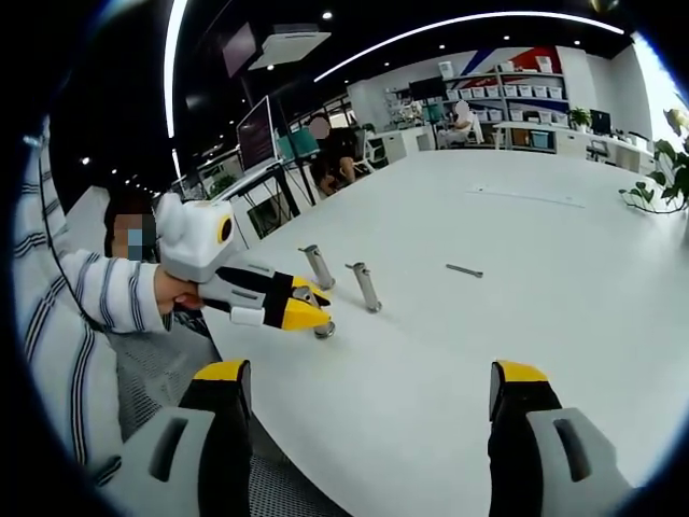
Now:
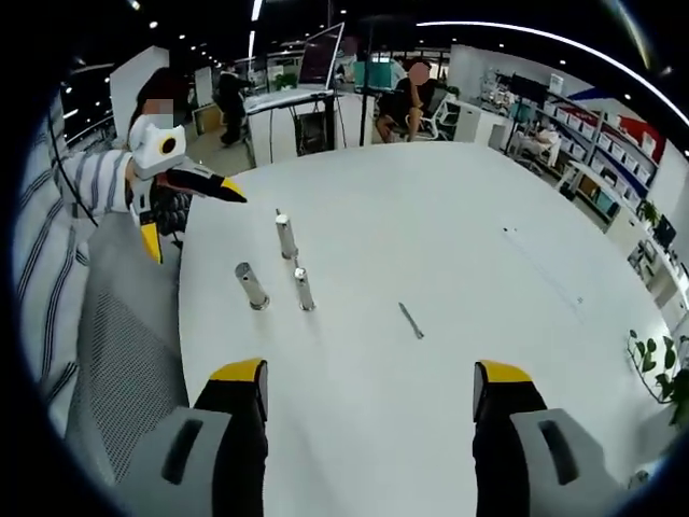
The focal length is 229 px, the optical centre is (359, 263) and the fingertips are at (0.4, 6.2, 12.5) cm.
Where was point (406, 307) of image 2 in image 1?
[454, 264]
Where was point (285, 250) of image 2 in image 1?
[323, 282]
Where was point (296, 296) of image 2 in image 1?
[359, 307]
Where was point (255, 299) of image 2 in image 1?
[321, 328]
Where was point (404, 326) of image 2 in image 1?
[463, 276]
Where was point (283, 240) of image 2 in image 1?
[318, 272]
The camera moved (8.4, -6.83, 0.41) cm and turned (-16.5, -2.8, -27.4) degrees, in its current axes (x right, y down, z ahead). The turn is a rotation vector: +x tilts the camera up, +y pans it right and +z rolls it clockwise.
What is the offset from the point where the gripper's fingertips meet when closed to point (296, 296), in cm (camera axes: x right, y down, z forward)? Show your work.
In image 1: (359, 307)
Lens distortion: small
Without the rotation = (359, 307) rotated by (16.5, 2.8, 27.4) degrees = (365, 241)
Shift in x = 365 − 296 = 69 px
Pixels from centre = 365 − 359 = 6 px
Depth = (focal length × move right − pixels from centre × move ahead) ÷ shift = (229 × 8.4 − 6 × 0.41) ÷ 69 = (1923.6 − 2.46) ÷ 69 = 1921.14 ÷ 69 = 27.8 cm
Right of the camera ≈ -7.9 cm
Down from the camera ≈ 4.2 cm
From the fingertips = (right, down, depth) − fingertips = (-7.9, 4.2, 27.8) − (0.4, 6.2, 12.5) = (-8.3, -2.0, 15.3) cm
Is that point where the fingertips would close? no
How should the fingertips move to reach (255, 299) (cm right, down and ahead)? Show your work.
In image 1: (321, 328)
Lens distortion: too large to triangulate
Depth by eye ≈ 24.7 cm
Right of the camera ≈ -12.2 cm
Down from the camera ≈ 4.3 cm
From the fingertips = (right, down, depth) − fingertips = (-12.2, 4.3, 24.7) − (0.4, 6.2, 12.5) = (-12.6, -1.9, 12.2) cm
Is that point where the fingertips would close? no
